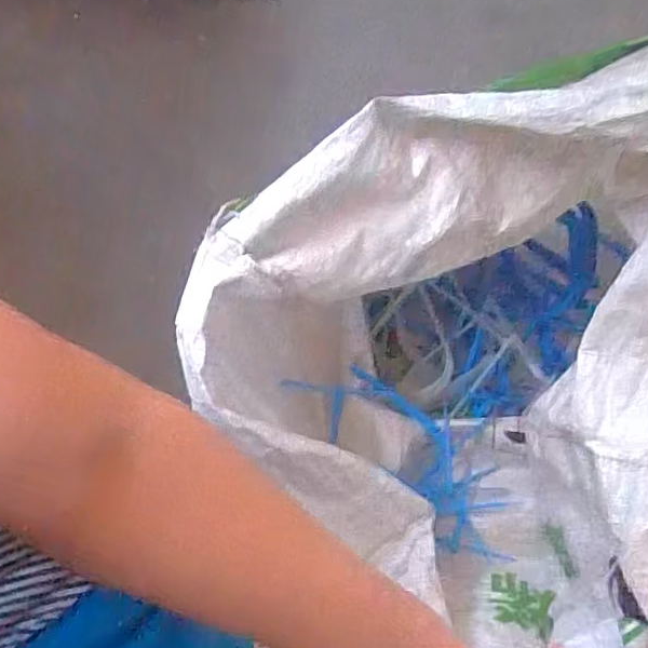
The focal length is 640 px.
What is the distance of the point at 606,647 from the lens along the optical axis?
2.054 feet

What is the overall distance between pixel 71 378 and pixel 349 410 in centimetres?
53.0

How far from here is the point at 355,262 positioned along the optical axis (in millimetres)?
624

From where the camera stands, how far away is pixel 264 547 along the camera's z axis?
1.031 ft

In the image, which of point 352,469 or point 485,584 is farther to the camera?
point 485,584

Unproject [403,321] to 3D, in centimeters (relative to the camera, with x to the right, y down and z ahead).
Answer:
(11.1, -0.1, 90.9)

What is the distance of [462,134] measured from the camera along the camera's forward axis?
625mm

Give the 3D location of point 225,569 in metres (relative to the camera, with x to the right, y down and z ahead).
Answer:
(-0.050, 0.124, 0.311)

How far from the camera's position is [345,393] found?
78.4 centimetres

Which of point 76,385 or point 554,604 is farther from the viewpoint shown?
point 554,604

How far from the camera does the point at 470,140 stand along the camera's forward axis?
626 mm

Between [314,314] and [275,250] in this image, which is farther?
[314,314]

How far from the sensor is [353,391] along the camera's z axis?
80.5 cm

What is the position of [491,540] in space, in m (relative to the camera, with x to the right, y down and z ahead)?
(0.209, 0.273, 0.791)

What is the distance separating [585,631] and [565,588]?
3.48 inches

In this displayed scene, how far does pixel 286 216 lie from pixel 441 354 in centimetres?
40.1

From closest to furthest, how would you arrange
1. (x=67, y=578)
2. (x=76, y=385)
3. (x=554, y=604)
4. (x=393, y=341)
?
(x=76, y=385), (x=67, y=578), (x=554, y=604), (x=393, y=341)

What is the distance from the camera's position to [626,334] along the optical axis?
62.7 cm

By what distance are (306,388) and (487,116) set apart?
0.36 meters

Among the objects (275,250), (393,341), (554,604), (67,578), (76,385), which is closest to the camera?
(76,385)

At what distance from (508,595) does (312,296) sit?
16.80 inches

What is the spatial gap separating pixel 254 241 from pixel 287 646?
365mm

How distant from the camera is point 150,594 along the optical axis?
31.1 centimetres
